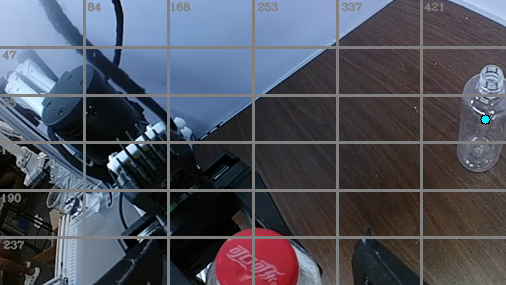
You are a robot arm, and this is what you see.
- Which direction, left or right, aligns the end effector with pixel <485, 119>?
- The answer is right.
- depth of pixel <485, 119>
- The depth is 24.7cm.
